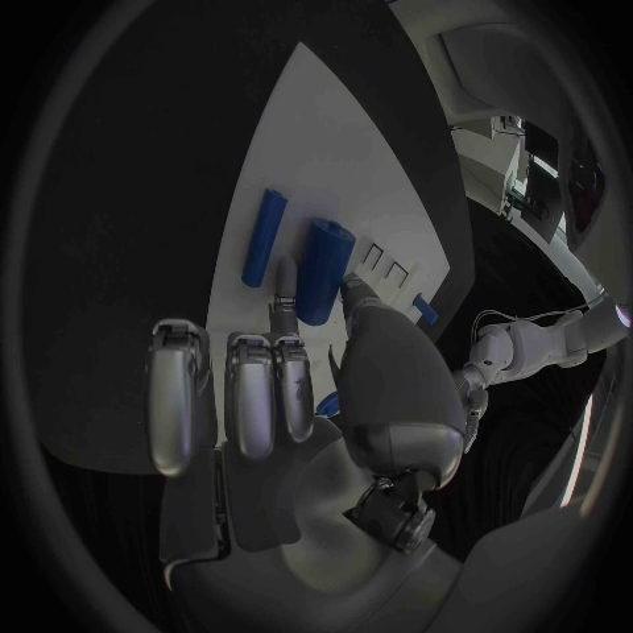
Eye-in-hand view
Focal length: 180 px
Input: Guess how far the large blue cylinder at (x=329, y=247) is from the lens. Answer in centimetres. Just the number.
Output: 10.9
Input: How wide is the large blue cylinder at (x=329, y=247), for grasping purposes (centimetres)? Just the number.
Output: 3.0
